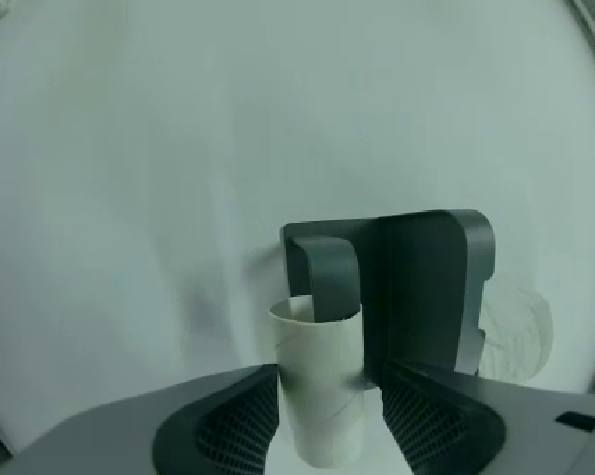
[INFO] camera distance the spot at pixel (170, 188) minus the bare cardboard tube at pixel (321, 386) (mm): 73
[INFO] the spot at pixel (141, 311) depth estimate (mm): 140
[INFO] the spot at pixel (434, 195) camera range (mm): 168
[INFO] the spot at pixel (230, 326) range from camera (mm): 150
